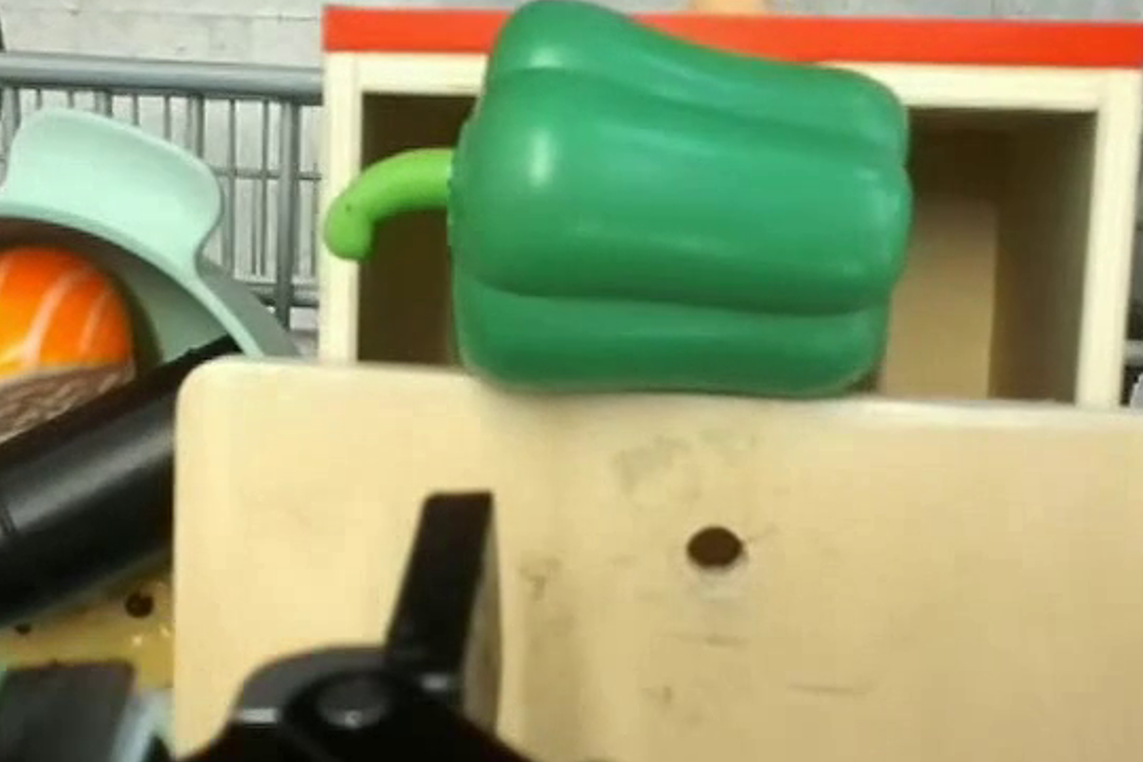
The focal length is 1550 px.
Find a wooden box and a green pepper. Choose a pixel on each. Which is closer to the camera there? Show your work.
Wooden box: at (1021, 89), depth ≈ 20.7 cm
Green pepper: at (674, 189), depth ≈ 18.2 cm
Comparison: 18.2 < 20.7
Answer: green pepper
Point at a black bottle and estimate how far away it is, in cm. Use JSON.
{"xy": [32, 528], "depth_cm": 27.8}
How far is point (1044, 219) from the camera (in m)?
0.226
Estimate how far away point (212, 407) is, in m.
0.212
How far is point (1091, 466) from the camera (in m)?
0.201
